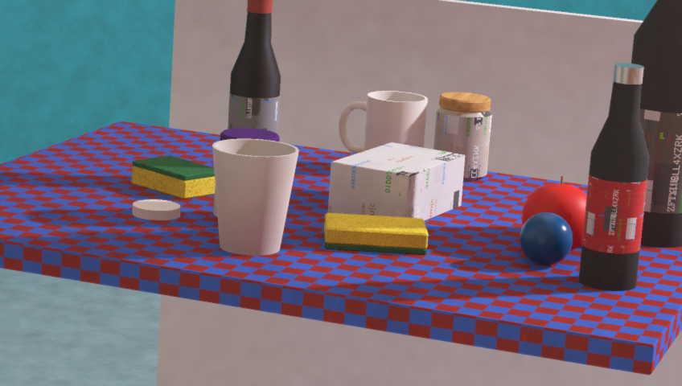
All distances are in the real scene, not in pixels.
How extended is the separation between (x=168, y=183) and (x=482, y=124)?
1.396ft

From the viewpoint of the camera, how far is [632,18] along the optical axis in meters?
6.443

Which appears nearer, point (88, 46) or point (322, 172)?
point (322, 172)

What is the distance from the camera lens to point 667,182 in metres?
2.251

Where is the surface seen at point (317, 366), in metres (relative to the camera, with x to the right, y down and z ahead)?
(-0.035, 0.256, 2.961)

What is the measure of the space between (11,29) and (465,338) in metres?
3.621

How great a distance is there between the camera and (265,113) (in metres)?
2.381

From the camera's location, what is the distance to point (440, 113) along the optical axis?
253.4 centimetres

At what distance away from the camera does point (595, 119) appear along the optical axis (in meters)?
2.751

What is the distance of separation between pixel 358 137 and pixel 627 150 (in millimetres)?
873

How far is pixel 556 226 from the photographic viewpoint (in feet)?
6.983

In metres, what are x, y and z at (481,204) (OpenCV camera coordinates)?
(0.169, 0.014, 2.419)

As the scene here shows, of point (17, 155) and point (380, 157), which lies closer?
point (380, 157)

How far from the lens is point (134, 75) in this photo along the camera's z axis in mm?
5596

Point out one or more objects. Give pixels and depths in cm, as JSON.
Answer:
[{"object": "cap", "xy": [156, 210], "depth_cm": 223.3}]

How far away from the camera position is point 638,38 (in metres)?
2.243

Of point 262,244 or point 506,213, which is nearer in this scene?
point 262,244

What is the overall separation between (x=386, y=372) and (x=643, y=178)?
0.945 metres
